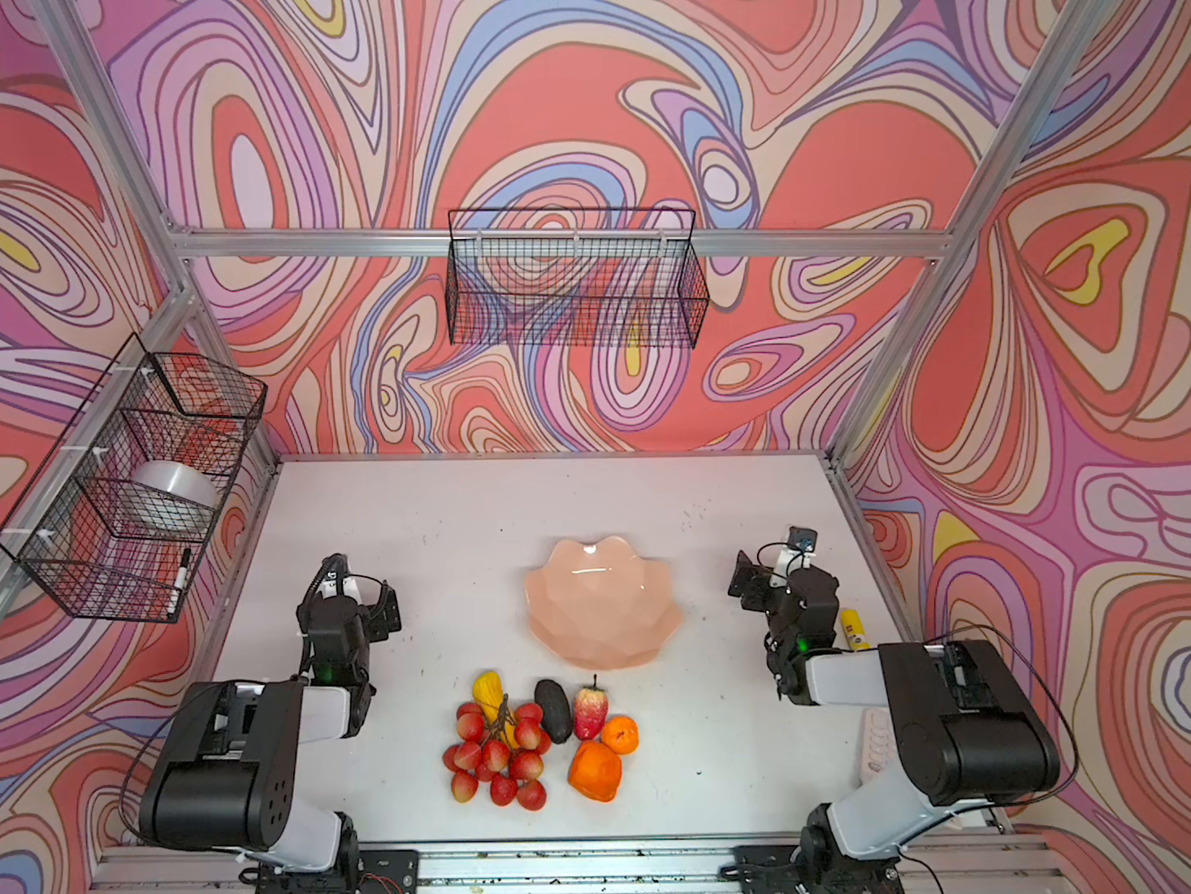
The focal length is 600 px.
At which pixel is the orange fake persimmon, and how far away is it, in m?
(595, 766), 0.783 m
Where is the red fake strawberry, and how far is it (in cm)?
(591, 705), 85.3 cm
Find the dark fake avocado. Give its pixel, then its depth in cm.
(557, 717), 84.5 cm
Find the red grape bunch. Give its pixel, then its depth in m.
(484, 752), 0.791 m
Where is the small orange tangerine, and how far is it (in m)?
(620, 733), 0.832 m
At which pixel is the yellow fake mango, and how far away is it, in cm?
(488, 688), 87.1 cm
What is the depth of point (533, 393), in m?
1.178
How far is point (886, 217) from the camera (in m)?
0.924
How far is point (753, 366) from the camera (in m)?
1.138
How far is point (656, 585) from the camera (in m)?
1.019
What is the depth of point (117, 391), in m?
0.780
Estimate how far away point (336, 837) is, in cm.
65.4
